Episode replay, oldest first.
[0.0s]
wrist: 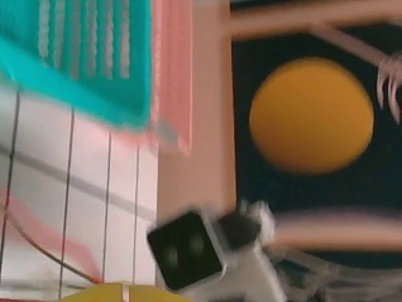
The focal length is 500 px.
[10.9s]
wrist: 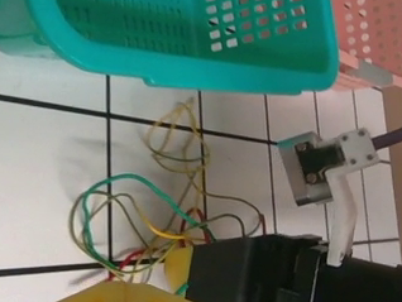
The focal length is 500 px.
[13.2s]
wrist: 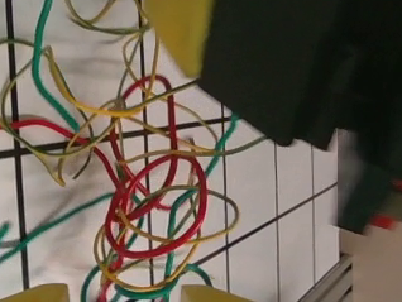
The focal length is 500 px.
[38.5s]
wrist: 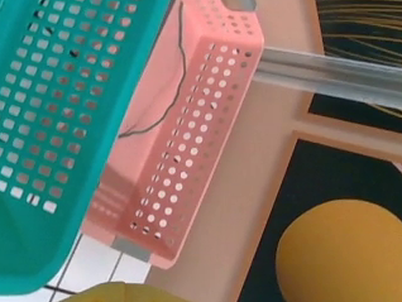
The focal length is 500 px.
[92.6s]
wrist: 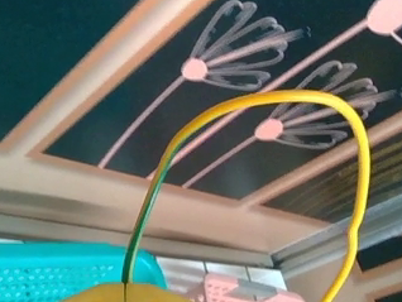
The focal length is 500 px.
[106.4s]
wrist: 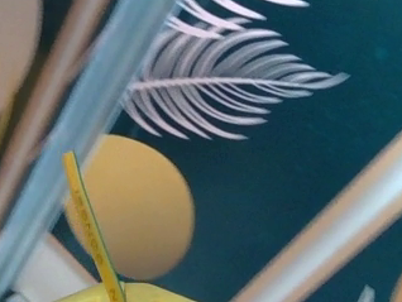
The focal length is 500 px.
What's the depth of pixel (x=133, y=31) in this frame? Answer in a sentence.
From where the picture was taken, pixel (x=133, y=31) is about 0.471 m away.
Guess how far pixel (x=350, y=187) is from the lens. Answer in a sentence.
The camera is separated from pixel (x=350, y=187) by 0.453 m.
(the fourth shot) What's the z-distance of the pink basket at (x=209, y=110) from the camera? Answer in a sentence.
Relative to the camera, the pink basket at (x=209, y=110) sits at a depth of 0.600 m.
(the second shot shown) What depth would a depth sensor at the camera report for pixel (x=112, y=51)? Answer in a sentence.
The estimated depth of pixel (x=112, y=51) from the camera is 0.209 m.
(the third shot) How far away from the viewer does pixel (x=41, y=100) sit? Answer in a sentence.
From the look of it, pixel (x=41, y=100) is 0.234 m from the camera.
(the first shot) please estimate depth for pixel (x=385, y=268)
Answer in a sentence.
The estimated depth of pixel (x=385, y=268) from the camera is 0.741 m.
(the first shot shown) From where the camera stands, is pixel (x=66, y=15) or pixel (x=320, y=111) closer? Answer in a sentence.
Checking pixel (x=66, y=15) against pixel (x=320, y=111), the one with less depth is pixel (x=66, y=15).
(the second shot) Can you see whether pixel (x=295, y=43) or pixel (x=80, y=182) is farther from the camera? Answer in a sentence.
Given pixel (x=295, y=43) and pixel (x=80, y=182), the farther one from the lens is pixel (x=295, y=43).
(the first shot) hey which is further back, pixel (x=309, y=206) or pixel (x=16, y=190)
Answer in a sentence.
Between pixel (x=309, y=206) and pixel (x=16, y=190), the one lying at greater depth is pixel (x=309, y=206).
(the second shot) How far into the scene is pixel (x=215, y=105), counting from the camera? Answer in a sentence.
The picture puts pixel (x=215, y=105) at a depth of 0.436 m.
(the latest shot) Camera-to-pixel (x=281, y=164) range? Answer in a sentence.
Pixel (x=281, y=164) sits 0.473 m from the camera.
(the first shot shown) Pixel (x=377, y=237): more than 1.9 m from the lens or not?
No.
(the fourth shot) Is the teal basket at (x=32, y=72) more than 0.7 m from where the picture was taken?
No.
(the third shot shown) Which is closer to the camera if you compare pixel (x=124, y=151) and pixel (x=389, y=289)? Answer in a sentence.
Comparing pixel (x=124, y=151) and pixel (x=389, y=289), the smaller distance from the camera belongs to pixel (x=124, y=151).
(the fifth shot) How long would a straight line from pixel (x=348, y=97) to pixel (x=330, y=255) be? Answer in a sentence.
As the crow flies, pixel (x=348, y=97) to pixel (x=330, y=255) is 0.446 m.
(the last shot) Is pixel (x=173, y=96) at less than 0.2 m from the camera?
No.
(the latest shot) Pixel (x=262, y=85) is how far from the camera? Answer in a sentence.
The camera is separated from pixel (x=262, y=85) by 0.458 m.
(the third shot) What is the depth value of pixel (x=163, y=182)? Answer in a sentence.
The distance from the camera to pixel (x=163, y=182) is 0.326 m.
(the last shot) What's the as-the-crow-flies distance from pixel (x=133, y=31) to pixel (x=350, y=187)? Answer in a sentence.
Measured point to point, pixel (x=133, y=31) and pixel (x=350, y=187) are 0.240 m apart.
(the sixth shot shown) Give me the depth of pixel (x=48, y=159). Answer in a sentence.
The range from the camera to pixel (x=48, y=159) is 0.548 m.
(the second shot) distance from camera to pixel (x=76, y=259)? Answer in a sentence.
Pixel (x=76, y=259) has a depth from the camera of 0.306 m.
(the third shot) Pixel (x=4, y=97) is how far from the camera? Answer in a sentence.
The estimated depth of pixel (x=4, y=97) from the camera is 0.214 m.
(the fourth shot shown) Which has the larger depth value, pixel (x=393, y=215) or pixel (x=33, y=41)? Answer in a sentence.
Of pixel (x=393, y=215) and pixel (x=33, y=41), the camera is farther from pixel (x=393, y=215).
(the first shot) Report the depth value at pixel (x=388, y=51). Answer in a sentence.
In camera coordinates, pixel (x=388, y=51) has a depth of 0.817 m.
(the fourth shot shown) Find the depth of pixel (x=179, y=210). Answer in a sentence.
From where the picture was taken, pixel (x=179, y=210) is about 0.566 m away.
